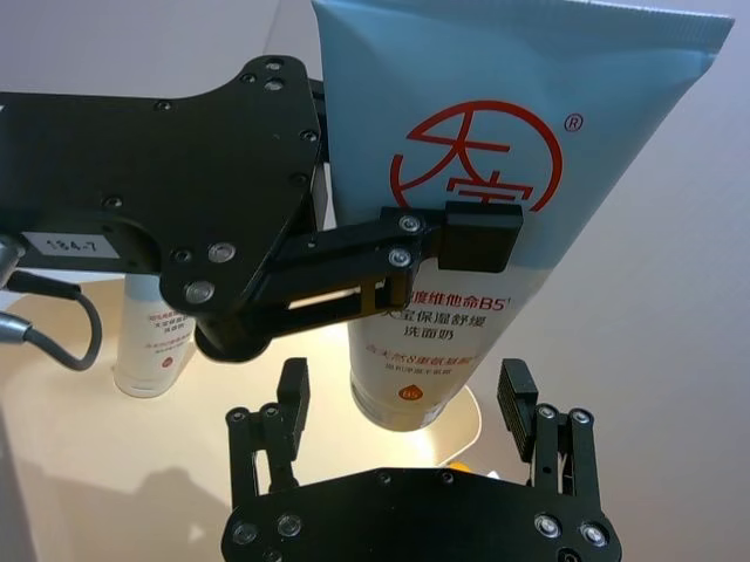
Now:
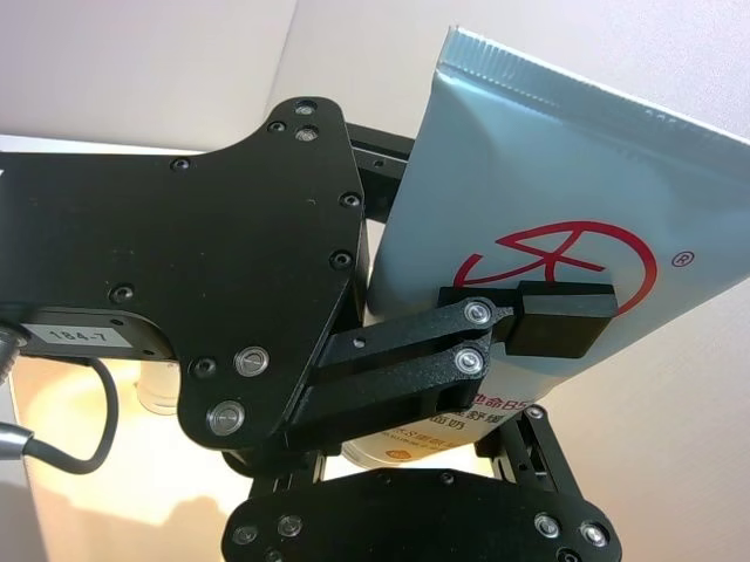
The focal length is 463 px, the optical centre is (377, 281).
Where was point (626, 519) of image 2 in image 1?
hidden
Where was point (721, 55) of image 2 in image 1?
hidden
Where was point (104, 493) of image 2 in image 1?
[80, 464]
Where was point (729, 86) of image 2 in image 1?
hidden
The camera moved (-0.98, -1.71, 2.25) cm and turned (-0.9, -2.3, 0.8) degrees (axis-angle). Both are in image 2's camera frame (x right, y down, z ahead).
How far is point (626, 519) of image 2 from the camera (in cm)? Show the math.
In image 1: hidden, so can't triangulate
Depth: about 35.2 cm
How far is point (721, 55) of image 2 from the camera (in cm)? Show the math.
In image 1: hidden, so can't triangulate
Depth: about 28.0 cm
